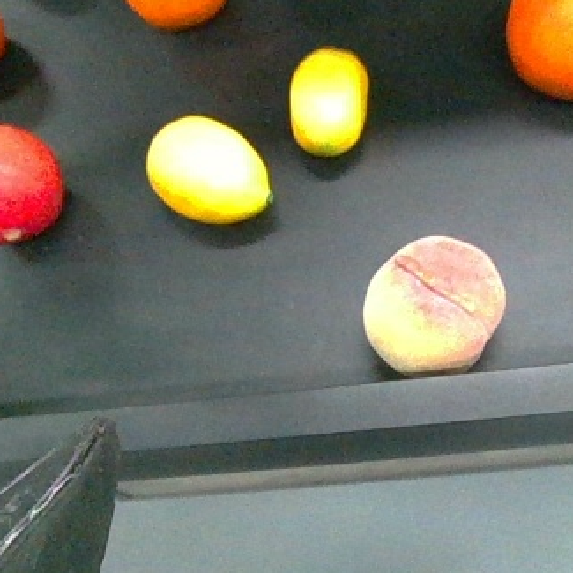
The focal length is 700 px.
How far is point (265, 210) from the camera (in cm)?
49.6
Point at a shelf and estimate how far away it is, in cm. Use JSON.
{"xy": [519, 210], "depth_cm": 46.5}
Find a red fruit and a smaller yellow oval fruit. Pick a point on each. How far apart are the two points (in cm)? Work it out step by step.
Red fruit: pixel (0, 182), depth: about 46.1 cm
Smaller yellow oval fruit: pixel (328, 101), depth: about 47.4 cm
Difference across the image: about 22.3 cm
Depth difference = 47.4 - 46.1 = 1.3 cm
Distance = sqrt(difference across the image^2 + depth difference^2) = sqrt(22.3^2 + 1.3^2) = 22.3 cm
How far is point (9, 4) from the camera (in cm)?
61.4
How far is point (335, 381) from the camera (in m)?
0.44
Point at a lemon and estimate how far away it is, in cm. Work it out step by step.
Position in the image: (210, 170)
Opposite edges: (162, 128), (252, 218)
Size in the image = sqrt((252 - 162)^2 + (218 - 128)^2) = 127 px
Real size: about 8.3 cm
Depth = focal length * real size / size in the image = 700 * 8.3 / 127 = 45.7 cm
